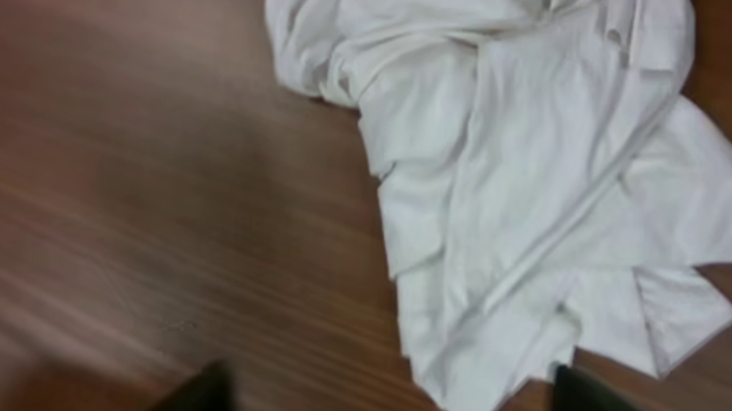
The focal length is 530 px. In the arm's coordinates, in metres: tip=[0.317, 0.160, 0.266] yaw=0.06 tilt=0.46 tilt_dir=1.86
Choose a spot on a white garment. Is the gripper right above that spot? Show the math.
White garment: at (477, 18)
Going straight down, the gripper lands at: (448, 258)
Gap right in the image ≈ 0.017 m
Gap up in the image ≈ 0.145 m
Image right, in the arm's axes = (cos(yaw), sin(yaw)) = (cos(0.06), sin(0.06)) = (0.998, 0.060)
Image up, in the arm's axes = (-sin(yaw), cos(yaw)) = (-0.060, 0.998)
Move = gap right × image right + gap up × image up = 0.017 × (0.998, 0.060) + 0.145 × (-0.060, 0.998) = (0.008, 0.146) m
Goal = tip + move = (0.317, 0.160) + (0.008, 0.146) = (0.325, 0.306) m
Distance to move = √(0.008² + 0.146²) = 0.146 m
Lined up (within 0.02 m)? 0.146 ≥ 0.02, so no
